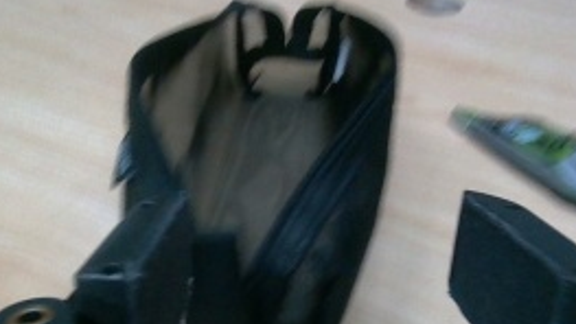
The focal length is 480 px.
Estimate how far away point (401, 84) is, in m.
0.323
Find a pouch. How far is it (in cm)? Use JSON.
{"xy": [261, 103], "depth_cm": 30.4}
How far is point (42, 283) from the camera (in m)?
0.205
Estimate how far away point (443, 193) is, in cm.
24.7
